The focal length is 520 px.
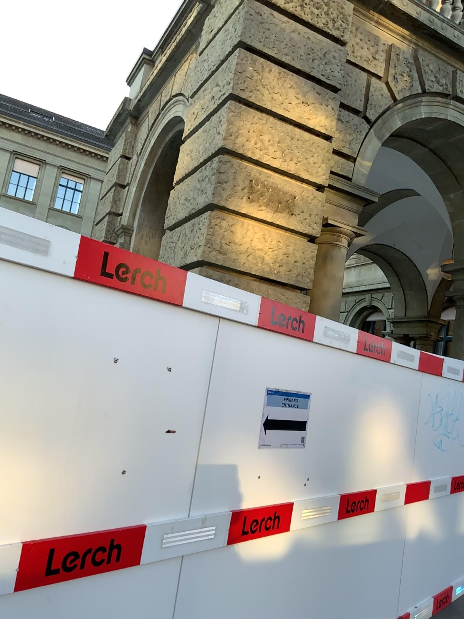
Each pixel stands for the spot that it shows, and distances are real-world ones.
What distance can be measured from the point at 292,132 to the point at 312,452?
312 cm

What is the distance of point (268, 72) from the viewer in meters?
4.78

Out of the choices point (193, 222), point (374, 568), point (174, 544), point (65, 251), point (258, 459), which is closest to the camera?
point (65, 251)

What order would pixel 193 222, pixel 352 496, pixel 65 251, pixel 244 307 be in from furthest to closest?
pixel 193 222 → pixel 352 496 → pixel 244 307 → pixel 65 251

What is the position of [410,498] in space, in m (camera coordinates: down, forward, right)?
(1.50, 3.96, 1.38)

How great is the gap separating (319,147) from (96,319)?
3762mm

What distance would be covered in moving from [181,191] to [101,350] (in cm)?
318

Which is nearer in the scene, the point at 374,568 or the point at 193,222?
the point at 374,568

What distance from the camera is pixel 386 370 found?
11.7 feet

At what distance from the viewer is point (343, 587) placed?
3186 millimetres

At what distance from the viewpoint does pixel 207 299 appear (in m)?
2.20

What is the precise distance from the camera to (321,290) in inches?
195

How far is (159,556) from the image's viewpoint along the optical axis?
2049 mm

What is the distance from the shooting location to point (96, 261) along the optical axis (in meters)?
1.79

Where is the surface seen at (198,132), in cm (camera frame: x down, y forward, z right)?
(-163, 496, -32)

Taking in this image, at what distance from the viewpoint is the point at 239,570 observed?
2.43m

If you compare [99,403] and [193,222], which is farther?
[193,222]

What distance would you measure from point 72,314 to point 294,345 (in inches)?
51.9

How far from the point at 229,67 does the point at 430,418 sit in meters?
3.52

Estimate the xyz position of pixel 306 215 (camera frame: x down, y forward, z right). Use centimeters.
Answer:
(-83, 487, 72)

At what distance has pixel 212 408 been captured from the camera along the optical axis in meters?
2.28

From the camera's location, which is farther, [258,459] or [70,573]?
[258,459]

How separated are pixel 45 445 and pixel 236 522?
1.11 m
